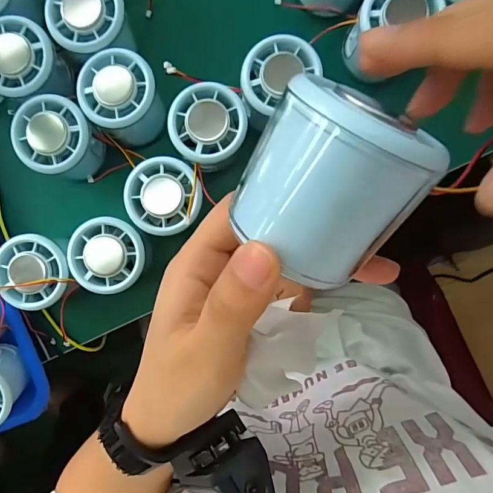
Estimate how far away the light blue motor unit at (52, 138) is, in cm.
30.7
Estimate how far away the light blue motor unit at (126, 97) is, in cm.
30.2
